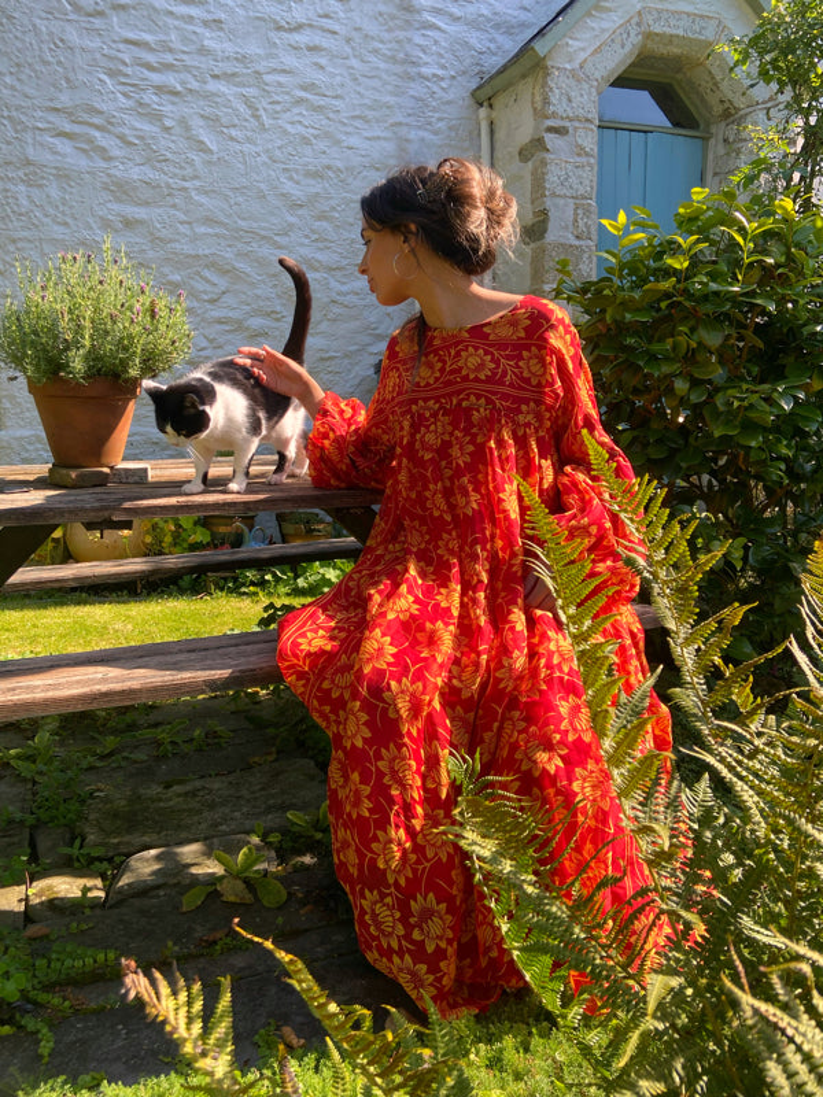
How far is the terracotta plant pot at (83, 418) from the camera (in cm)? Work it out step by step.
Endpoints: (27, 388), (140, 388)
Actual span ≈ 30.7 cm
Span in the image = 140 − 27 = 113 px
Focal length ≈ 870 px
Distance = focal length × actual span ÷ span in the image = 870 × 30.7 ÷ 113 = 236.4 cm
